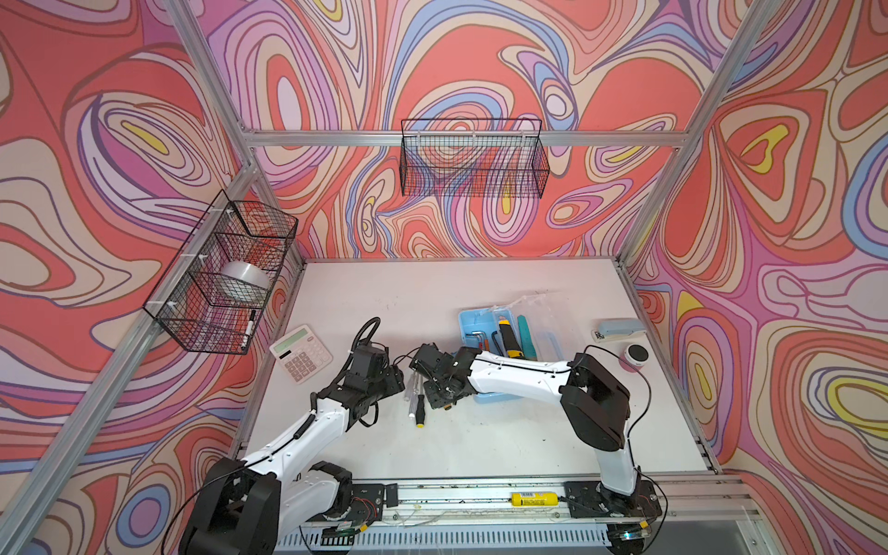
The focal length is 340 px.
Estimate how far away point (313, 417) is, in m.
0.547
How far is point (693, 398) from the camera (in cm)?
93.2
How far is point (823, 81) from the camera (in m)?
0.605
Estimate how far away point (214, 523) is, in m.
0.415
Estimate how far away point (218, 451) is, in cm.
81.7
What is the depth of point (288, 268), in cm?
121.9
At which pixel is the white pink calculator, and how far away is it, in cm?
(303, 354), 96.5 cm
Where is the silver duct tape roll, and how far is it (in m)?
(246, 283), 0.711 m
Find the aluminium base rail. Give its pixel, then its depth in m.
(721, 499), 0.769 m
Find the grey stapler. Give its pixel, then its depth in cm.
(610, 329), 98.4 cm
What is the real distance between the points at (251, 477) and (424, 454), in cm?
46.3
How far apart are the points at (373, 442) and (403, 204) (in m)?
0.714
